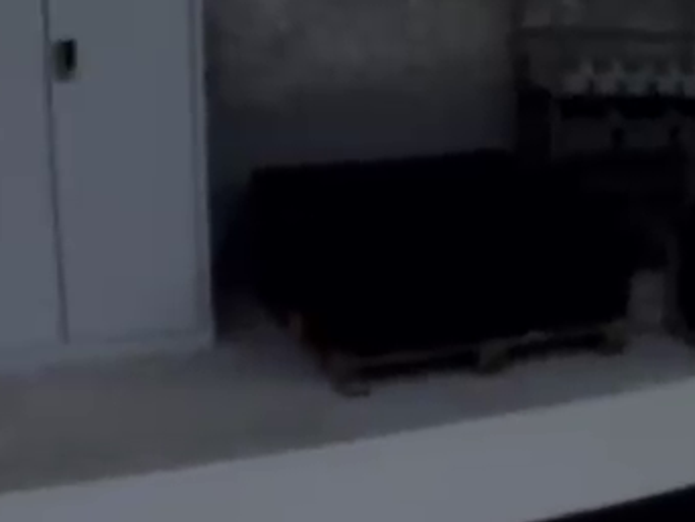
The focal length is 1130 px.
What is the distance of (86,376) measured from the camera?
134.00 inches

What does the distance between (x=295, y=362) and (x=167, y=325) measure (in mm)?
426

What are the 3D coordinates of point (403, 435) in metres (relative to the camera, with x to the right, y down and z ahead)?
(0.063, 0.197, 1.257)

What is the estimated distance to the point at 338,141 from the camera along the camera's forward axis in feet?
13.241

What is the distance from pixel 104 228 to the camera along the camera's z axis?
11.161ft

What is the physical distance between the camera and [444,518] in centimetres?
106.2

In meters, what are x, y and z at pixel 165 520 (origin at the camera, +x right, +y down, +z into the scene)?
(-0.178, 0.253, 1.063)

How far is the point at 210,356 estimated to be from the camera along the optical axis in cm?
358.3

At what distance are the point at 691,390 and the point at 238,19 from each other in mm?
2749

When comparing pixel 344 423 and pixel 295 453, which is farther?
pixel 344 423

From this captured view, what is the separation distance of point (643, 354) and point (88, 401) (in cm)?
176.7

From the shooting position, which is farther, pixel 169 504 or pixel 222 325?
pixel 222 325

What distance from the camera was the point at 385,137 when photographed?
4.089 m

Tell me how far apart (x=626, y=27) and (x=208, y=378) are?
7.198ft

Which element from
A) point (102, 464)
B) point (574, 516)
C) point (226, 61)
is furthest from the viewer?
point (226, 61)

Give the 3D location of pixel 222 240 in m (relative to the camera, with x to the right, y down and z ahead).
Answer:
(-0.443, -0.074, 3.979)

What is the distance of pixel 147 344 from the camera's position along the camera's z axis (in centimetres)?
353.1

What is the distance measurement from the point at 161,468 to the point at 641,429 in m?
1.776

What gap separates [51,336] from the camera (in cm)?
342.7

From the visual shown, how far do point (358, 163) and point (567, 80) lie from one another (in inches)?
32.66

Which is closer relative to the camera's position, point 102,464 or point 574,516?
point 574,516

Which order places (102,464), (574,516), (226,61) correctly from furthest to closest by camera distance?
(226,61) > (102,464) > (574,516)

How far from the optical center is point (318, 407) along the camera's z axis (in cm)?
316.0
